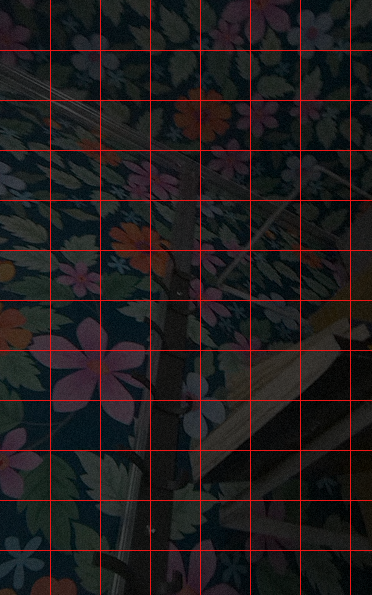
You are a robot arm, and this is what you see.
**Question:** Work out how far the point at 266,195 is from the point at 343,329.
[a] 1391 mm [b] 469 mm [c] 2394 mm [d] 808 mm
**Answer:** [d]

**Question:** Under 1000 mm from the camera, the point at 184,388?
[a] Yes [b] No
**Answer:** [a]

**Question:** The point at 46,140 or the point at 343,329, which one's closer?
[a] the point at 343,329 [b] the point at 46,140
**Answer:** [a]

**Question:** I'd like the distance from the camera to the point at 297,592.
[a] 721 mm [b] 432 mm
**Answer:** [b]

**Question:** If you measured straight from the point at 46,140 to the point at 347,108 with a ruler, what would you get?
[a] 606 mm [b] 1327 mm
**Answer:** [a]

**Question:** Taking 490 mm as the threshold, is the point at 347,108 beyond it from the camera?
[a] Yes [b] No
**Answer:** [a]

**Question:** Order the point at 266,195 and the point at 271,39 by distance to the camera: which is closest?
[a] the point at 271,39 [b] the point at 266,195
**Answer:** [a]

